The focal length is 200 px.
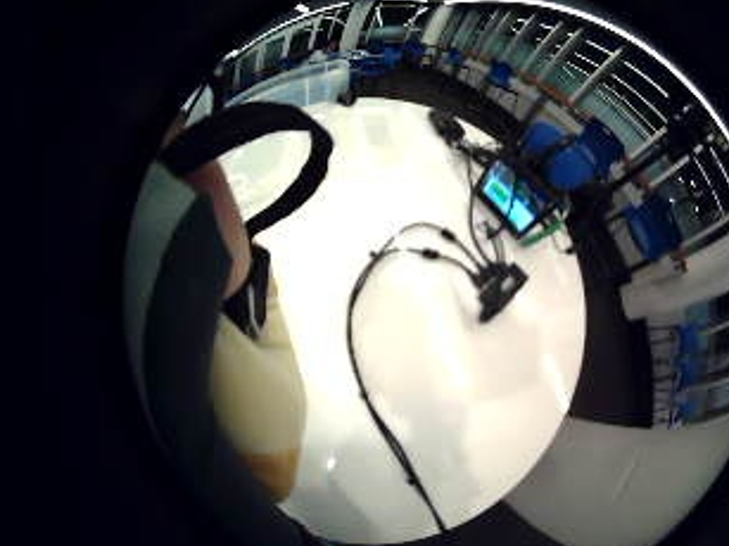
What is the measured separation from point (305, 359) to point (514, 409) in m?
0.286

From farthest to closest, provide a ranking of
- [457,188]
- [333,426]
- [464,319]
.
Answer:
[457,188] > [464,319] > [333,426]

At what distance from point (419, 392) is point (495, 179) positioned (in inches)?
14.02

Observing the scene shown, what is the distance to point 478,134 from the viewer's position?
45.5cm

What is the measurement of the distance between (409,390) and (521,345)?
185mm

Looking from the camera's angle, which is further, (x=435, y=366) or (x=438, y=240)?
(x=438, y=240)

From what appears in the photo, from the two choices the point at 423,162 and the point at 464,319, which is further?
the point at 423,162

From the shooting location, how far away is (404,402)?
0.608 ft

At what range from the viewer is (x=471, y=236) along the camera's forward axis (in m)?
0.281

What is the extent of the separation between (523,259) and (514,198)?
119 millimetres

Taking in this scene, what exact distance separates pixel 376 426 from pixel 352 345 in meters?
0.097

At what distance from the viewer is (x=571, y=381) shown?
0.171m

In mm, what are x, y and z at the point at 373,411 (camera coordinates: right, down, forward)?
(-1, 146, 175)

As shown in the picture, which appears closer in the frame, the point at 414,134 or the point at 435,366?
the point at 435,366

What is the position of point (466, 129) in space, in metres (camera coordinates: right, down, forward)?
(0.281, -0.478, 0.456)

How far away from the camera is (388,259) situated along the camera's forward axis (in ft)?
0.840

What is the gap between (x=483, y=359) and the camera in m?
0.203

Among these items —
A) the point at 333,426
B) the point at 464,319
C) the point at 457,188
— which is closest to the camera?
the point at 333,426

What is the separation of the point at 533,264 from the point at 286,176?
486mm

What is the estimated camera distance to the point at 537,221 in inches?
8.94

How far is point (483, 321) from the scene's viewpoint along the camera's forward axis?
0.214 m

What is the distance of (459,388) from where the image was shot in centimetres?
18.9

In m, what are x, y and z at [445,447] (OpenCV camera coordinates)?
(0.076, 0.214, 0.158)
